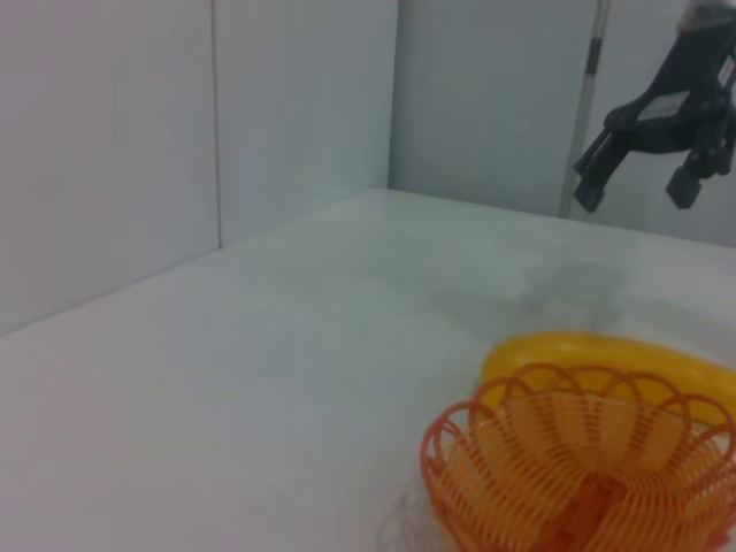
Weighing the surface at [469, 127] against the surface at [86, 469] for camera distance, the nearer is the surface at [86, 469].
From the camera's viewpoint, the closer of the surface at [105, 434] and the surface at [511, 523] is the surface at [511, 523].
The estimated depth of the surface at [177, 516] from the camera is 33 centimetres.
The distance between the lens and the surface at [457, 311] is 58 centimetres.
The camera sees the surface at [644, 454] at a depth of 36 centimetres.
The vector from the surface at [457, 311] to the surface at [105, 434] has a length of 30 centimetres.
